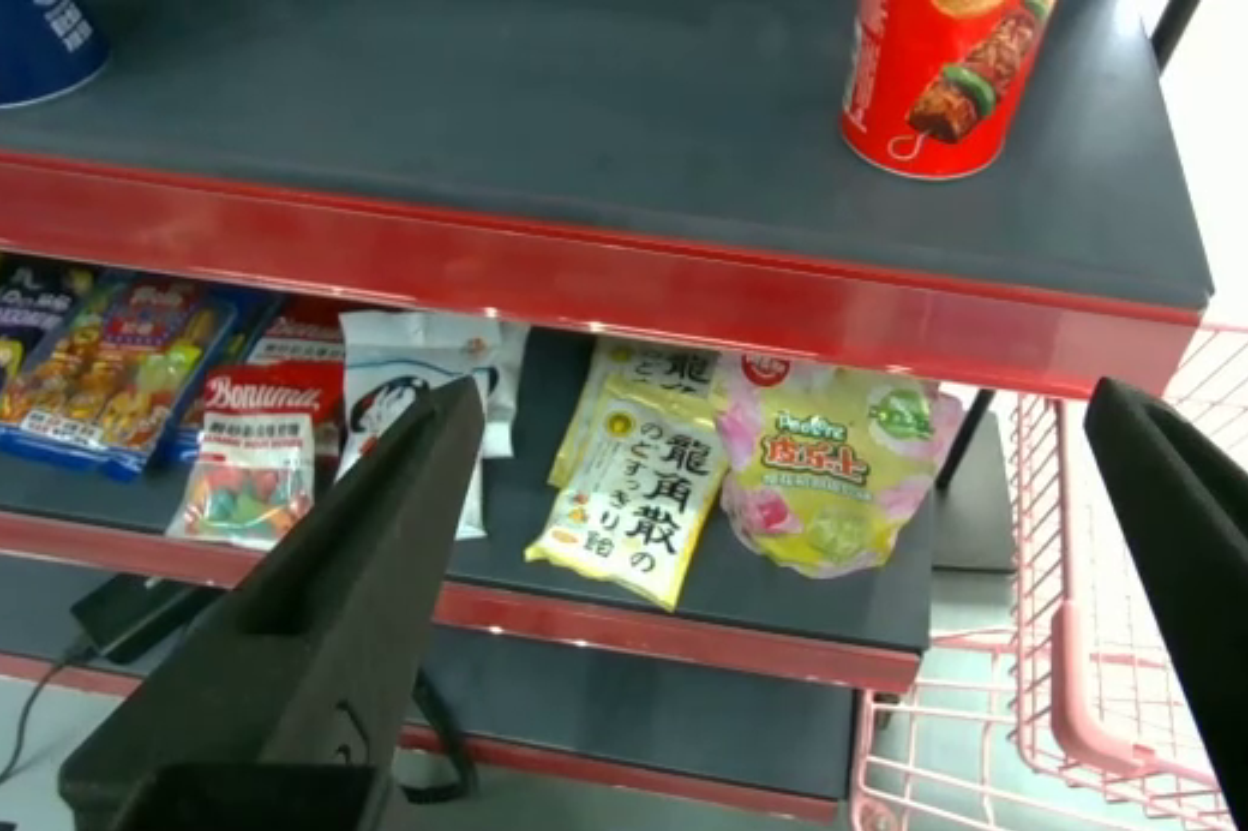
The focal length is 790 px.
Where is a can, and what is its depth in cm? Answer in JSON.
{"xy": [944, 51], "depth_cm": 25.8}
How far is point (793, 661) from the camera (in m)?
0.647
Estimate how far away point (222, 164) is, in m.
0.296
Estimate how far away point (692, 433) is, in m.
0.694
